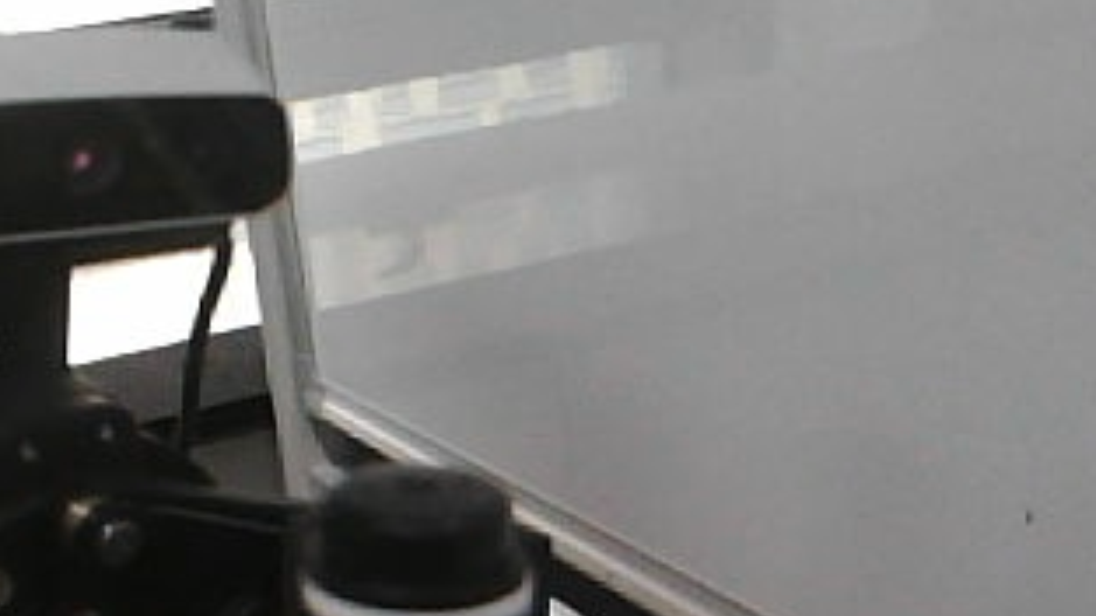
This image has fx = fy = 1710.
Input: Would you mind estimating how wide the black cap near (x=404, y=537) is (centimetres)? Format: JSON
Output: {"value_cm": 1.4}
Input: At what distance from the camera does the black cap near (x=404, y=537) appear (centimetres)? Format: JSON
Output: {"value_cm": 10.7}
